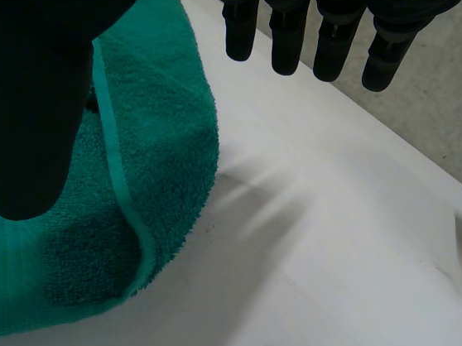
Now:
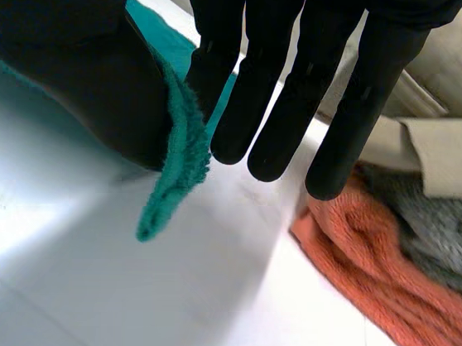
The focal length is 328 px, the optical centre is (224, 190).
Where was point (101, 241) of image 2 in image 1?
[378, 309]
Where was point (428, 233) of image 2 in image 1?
out of view
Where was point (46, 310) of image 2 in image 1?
out of view
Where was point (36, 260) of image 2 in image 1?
[355, 320]
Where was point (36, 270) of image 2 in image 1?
[358, 328]
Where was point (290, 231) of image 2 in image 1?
out of view
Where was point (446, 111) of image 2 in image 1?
out of view
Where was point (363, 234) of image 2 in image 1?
out of view
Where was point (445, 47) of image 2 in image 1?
out of view
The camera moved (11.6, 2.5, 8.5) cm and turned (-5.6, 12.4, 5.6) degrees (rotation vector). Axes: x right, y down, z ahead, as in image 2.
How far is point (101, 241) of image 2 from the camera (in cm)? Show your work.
Same point in image 1: (378, 309)
Lens distortion: small
With the camera's turn undone = (378, 309) rotated by (5.6, -12.4, -5.6) degrees = (303, 256)
Shift in x = 303 - 101 = 202 px
Pixels from centre = 303 - 224 = 79 px
Depth = (focal length * move right - pixels from centre * move ahead) / shift = (328 * 11.6 - 79 * 8.5) / 202 = (3804.8 - 671.5) / 202 = 3133.3 / 202 = 15.5 cm
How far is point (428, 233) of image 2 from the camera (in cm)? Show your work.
Same point in image 1: out of view, so can't triangulate
Depth by eye ~ 16.9 cm
